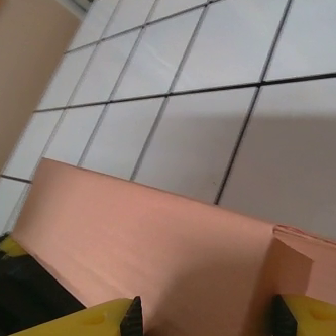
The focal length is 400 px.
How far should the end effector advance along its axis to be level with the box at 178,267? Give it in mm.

Close to 9 mm.

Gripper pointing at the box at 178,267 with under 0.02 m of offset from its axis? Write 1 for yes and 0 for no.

1

